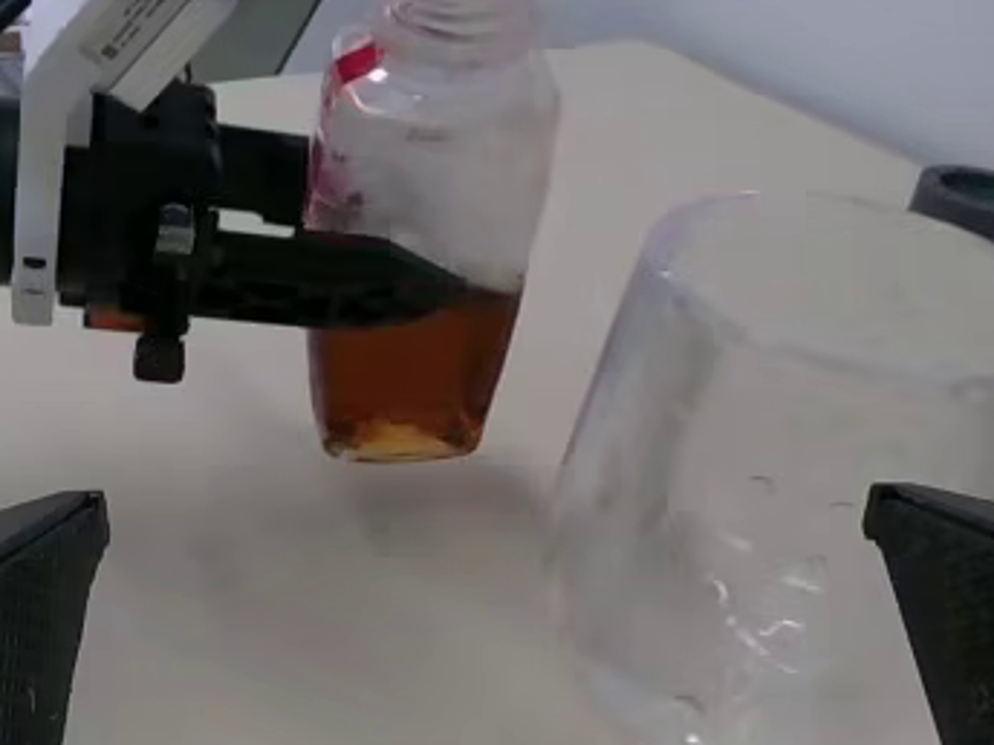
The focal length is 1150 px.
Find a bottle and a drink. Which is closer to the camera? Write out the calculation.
Bottle: at (437, 108), depth ≈ 28.2 cm
Drink: at (400, 391), depth ≈ 33.6 cm
Compare the depths: 28.2 < 33.6
Answer: bottle
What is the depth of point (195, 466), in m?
0.381
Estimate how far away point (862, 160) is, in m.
0.697
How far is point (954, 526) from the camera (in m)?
0.091
